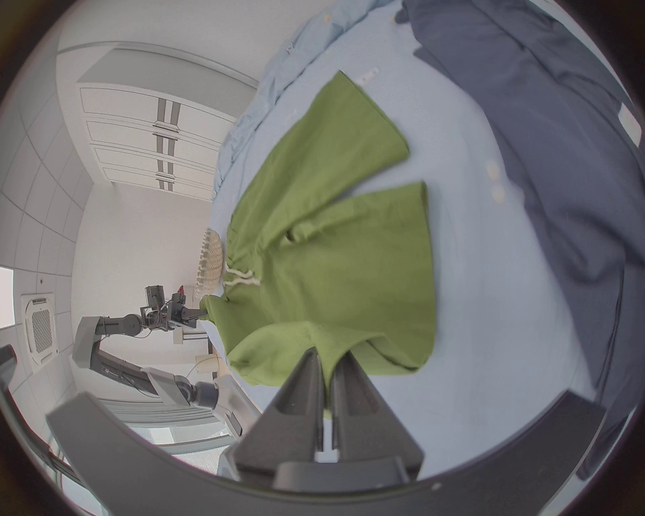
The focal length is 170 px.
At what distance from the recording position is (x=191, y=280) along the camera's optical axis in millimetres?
2725

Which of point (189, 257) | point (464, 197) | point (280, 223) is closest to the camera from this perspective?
point (464, 197)

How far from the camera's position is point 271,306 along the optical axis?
0.246 metres

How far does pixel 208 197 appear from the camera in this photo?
2.104 meters

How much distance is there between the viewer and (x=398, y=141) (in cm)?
13.5

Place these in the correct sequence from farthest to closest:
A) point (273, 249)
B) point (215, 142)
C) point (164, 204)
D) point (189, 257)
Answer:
point (189, 257), point (164, 204), point (215, 142), point (273, 249)

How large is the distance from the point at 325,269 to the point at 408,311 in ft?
0.309

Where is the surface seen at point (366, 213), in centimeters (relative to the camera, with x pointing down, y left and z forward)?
(-3.9, -3.9, 14.7)

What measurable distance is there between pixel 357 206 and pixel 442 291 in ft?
0.322

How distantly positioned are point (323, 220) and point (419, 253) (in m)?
0.099

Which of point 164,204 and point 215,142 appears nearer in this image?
point 215,142

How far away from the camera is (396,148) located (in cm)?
13.7

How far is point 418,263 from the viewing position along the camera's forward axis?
118 mm

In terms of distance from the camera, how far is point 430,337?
0.344ft

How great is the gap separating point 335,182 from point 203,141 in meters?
1.719

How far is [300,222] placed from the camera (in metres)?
0.206

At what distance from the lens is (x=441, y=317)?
0.106 meters

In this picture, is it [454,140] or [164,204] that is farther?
[164,204]

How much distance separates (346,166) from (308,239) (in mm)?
94

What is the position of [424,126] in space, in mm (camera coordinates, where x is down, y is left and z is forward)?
(-124, -97, 125)

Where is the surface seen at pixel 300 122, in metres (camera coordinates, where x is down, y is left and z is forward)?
(-0.228, 0.037, 0.246)

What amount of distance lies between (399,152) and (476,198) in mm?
79

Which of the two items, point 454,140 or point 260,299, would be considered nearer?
point 454,140
